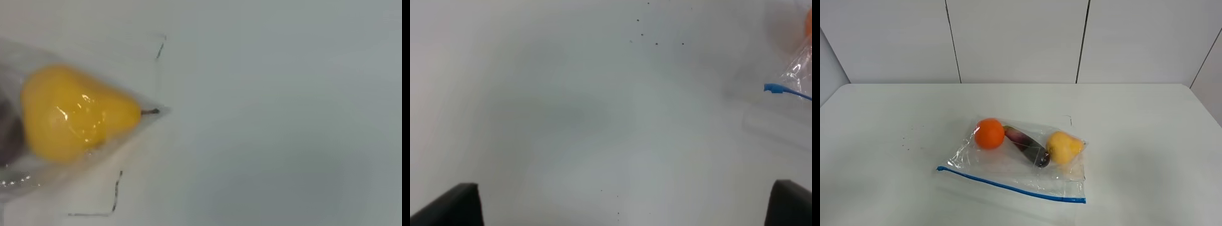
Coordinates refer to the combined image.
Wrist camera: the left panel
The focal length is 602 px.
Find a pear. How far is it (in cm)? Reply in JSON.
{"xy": [71, 113], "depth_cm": 47.3}
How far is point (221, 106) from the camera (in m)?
0.54
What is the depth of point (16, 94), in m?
0.56
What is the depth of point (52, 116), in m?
0.47
